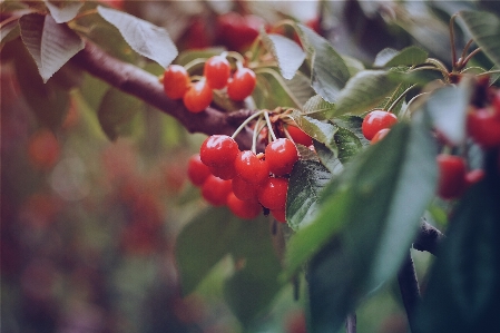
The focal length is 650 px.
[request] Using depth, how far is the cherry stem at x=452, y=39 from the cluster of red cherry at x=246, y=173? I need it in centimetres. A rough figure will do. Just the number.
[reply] 14
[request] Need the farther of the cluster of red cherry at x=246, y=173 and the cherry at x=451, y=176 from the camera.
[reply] cluster of red cherry
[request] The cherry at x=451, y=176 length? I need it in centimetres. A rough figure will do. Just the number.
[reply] 2
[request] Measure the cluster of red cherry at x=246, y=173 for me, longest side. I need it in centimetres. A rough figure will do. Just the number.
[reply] 7
